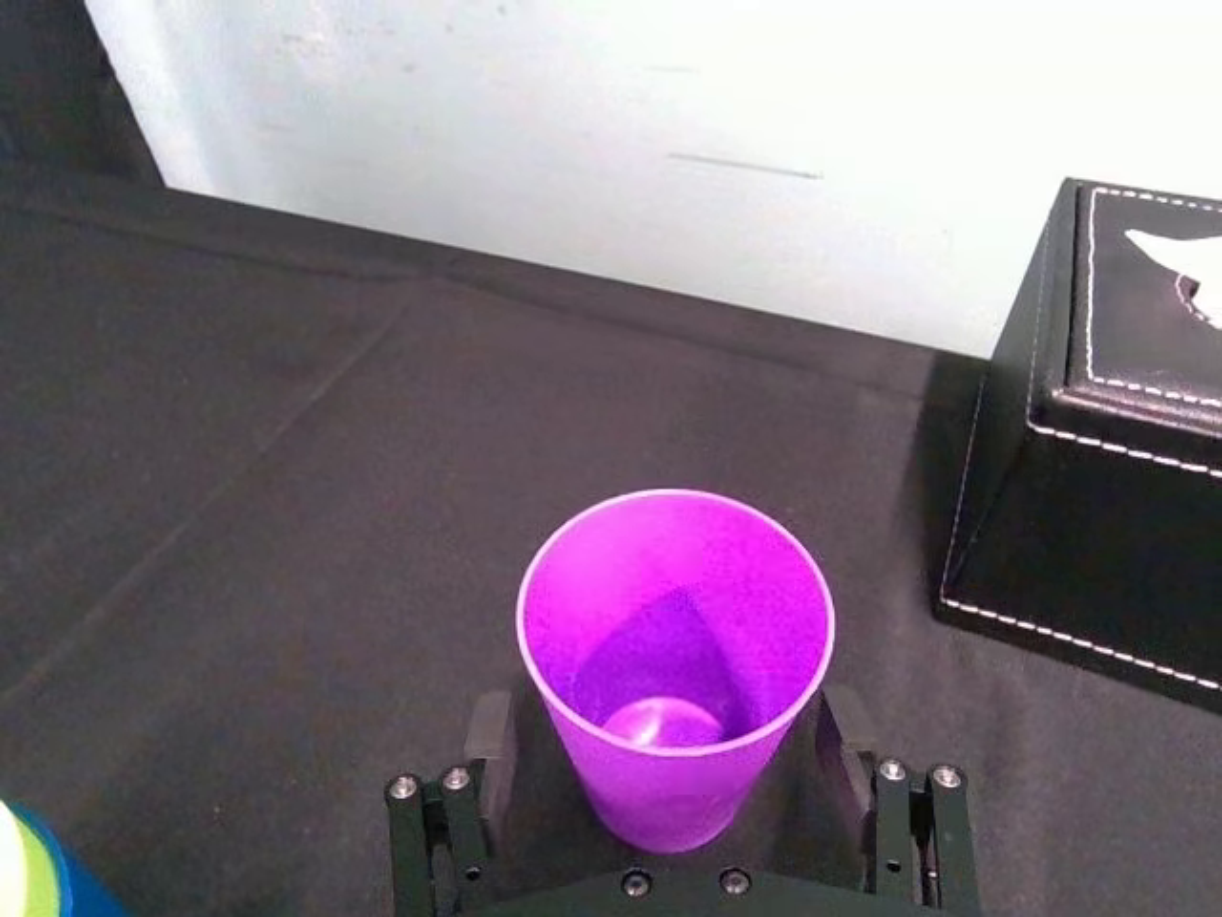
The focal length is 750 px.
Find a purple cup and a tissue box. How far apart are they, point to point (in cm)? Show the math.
Purple cup: pixel (676, 619), depth ~ 20.0 cm
Tissue box: pixel (1083, 558), depth ~ 20.1 cm
Gap across the image ~ 11.1 cm
Depth gap = 20.1 - 20.0 = 0.1 cm
Straight-line distance = sqrt(gap across the image**2 + depth gap**2) = sqrt(11.1**2 + 0.1**2) = 11.1 cm
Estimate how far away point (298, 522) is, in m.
0.28
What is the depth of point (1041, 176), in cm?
50.2
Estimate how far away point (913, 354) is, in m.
0.34
